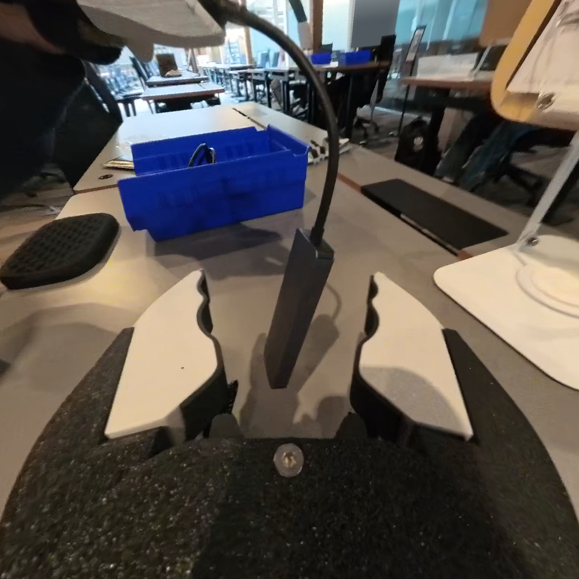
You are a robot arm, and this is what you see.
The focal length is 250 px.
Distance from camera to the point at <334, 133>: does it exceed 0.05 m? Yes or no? yes
